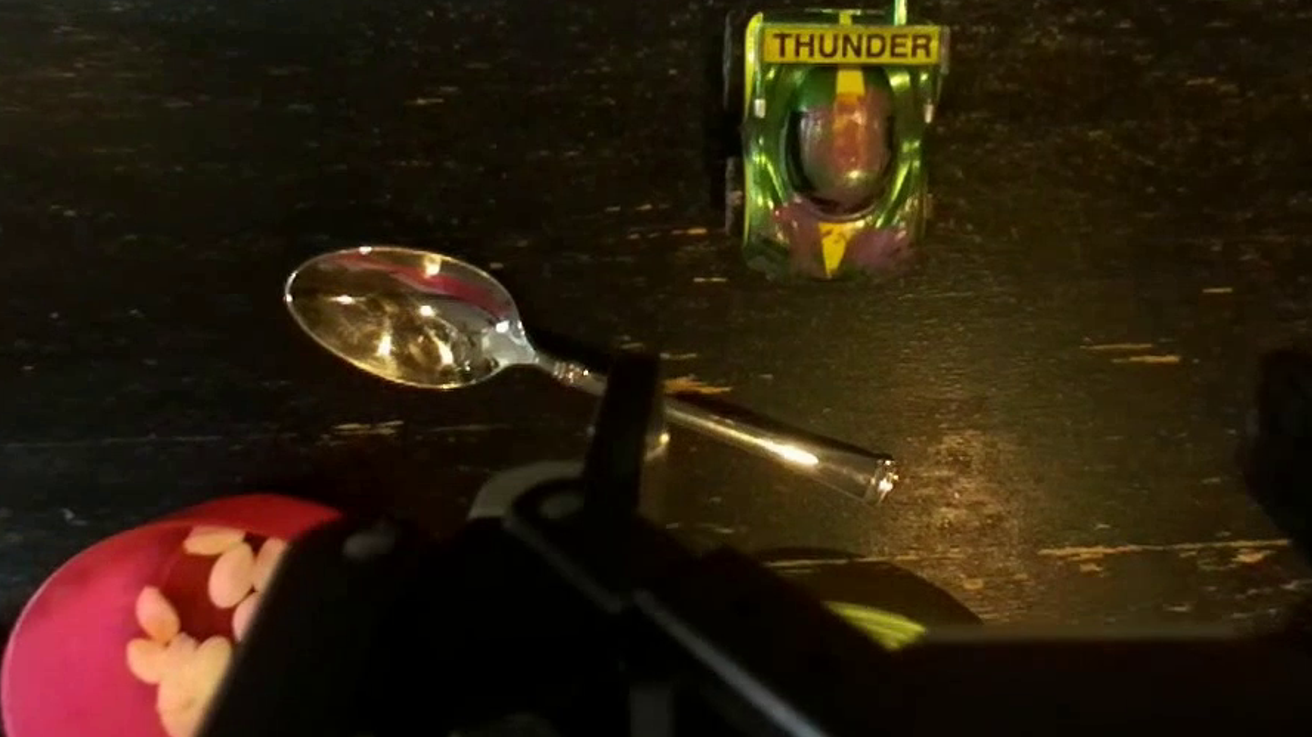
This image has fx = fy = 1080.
Do you know how wide the toy car is in inches? Round it. Answer: 2 in
Compute the real length of the toy car. I need it in inches. Round it. Answer: 3 in
What's the straight distance from the toy car at (844, 68) over to the spoon at (411, 312) in inches? Round it. Answer: 6 in
